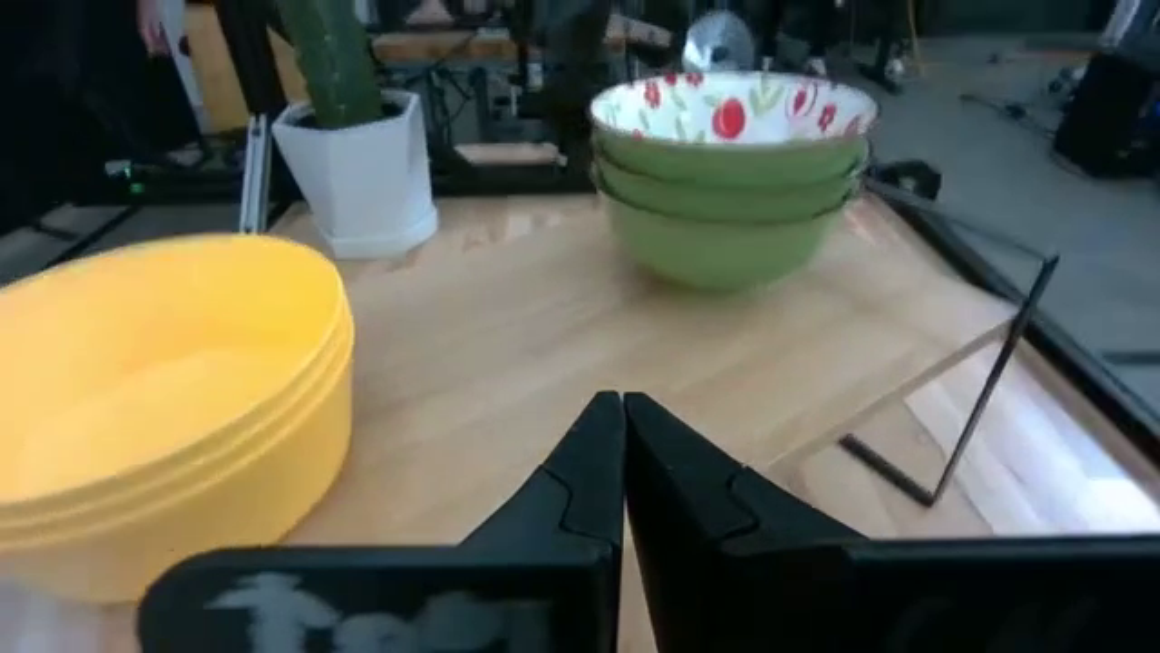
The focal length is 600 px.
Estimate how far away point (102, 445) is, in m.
0.188
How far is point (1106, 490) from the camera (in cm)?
36.2
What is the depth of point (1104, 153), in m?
2.907
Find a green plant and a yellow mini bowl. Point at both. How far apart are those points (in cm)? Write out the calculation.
Green plant: pixel (323, 28), depth ≈ 51.4 cm
Yellow mini bowl: pixel (164, 334), depth ≈ 21.2 cm
Offset across the image ≈ 27.3 cm
Depth offset = 51.4 − 21.2 = 30.2 cm
Total distance = √(offset across the image² + depth offset²) = √(27.3² + 30.2²) = 40.7 cm
